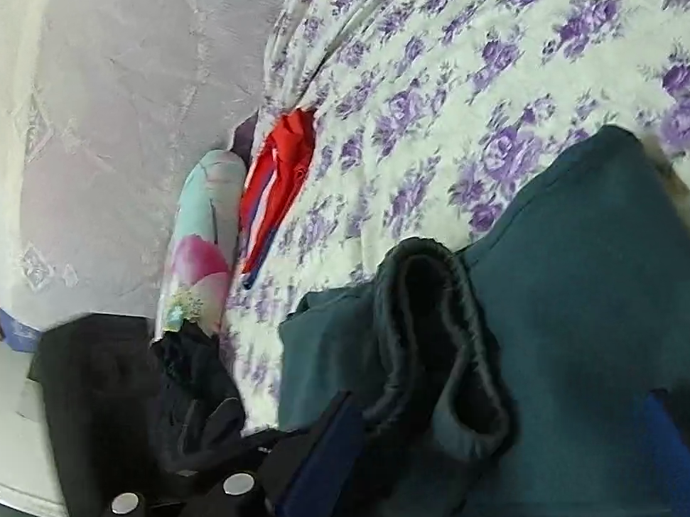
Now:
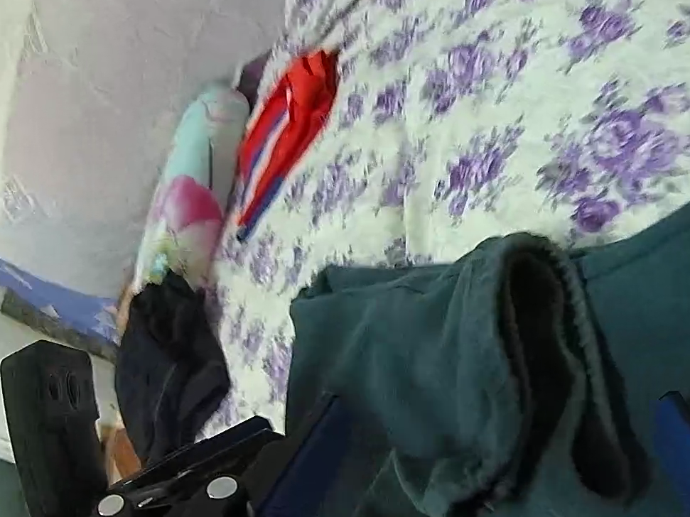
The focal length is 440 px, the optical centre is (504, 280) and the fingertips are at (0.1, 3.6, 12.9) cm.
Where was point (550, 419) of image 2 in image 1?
[440, 382]
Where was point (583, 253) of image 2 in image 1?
[467, 247]
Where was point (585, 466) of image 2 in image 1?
[466, 416]
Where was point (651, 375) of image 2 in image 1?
[519, 335]
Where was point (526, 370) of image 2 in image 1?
[414, 343]
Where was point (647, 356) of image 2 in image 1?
[514, 321]
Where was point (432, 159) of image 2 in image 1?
[380, 194]
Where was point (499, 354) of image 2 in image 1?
[390, 333]
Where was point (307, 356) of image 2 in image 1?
[290, 367]
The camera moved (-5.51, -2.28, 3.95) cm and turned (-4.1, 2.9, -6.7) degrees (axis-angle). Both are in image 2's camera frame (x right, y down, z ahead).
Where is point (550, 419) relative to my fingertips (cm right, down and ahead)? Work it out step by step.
Match in image 1: (440, 382)
Lens distortion: small
With the camera's turn undone = (440, 382) rotated by (4.1, -2.9, 6.7) degrees = (408, 341)
Parallax in x = 408 - 550 = -142 px
Pixels from centre = 408 - 504 = -96 px
Depth = (focal length * move right - pixels from centre * move ahead) / parallax = (440 * (-5.51) - (-96) * 3.95) / (-142) = (-2424.4 - (-379.2)) / (-142) = -2045.2 / (-142) = 14.4 cm
Right of the camera ≈ 1.6 cm
Down from the camera ≈ 4.7 cm
From the fingertips = (right, down, depth) - fingertips = (1.6, 4.7, 14.4) - (0.1, 3.6, 12.9) = (1.5, 1.1, 1.5) cm
Between the fingers? maybe
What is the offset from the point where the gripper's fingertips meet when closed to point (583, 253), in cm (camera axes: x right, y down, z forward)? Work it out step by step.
Match in image 1: (467, 247)
Lens distortion: small
With the camera's turn undone = (467, 247) rotated by (4.1, -2.9, 6.7) degrees = (450, 209)
Parallax in x = 450 - 583 = -133 px
Pixels from centre = 450 - 504 = -54 px
Depth = (focal length * move right - pixels from centre * move ahead) / parallax = (440 * (-5.51) - (-54) * 3.95) / (-133) = (-2424.4 - (-213.3)) / (-133) = -2211.1 / (-133) = 16.6 cm
Right of the camera = (x - centre x) * depth / focal length = (583 - 504) * 16.6 / 440 = 3.0 cm
Down from the camera = (y - centre y) * depth / focal length = (253 - 280) * 16.6 / 440 = -1.0 cm
From the fingertips = (right, down, depth) - fingertips = (3.0, -1.0, 16.6) - (0.1, 3.6, 12.9) = (2.9, -4.6, 3.7) cm
Between the fingers? no
